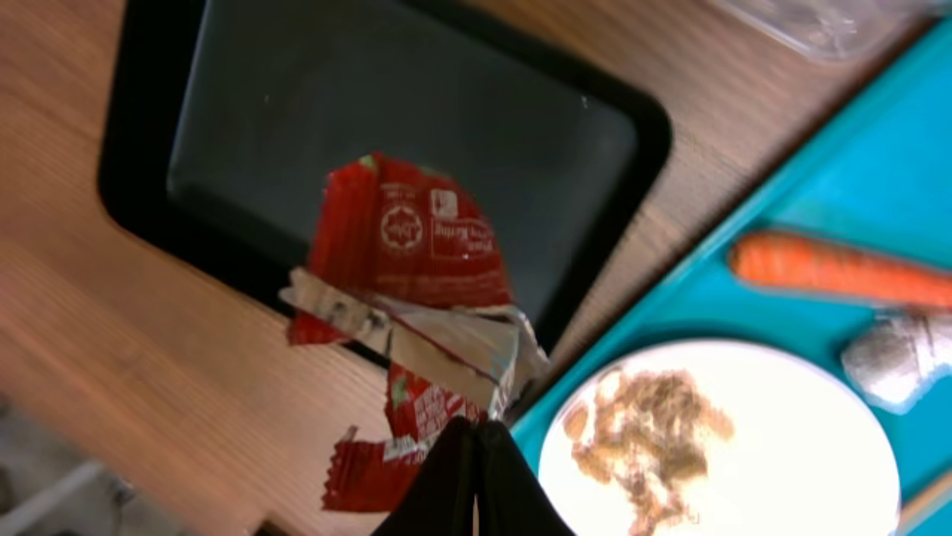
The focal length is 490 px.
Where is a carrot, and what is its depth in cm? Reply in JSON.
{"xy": [789, 261], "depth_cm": 22.2}
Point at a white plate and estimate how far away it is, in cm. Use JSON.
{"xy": [801, 478], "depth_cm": 26.9}
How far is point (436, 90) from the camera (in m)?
0.258
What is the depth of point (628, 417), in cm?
27.6
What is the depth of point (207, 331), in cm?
33.8
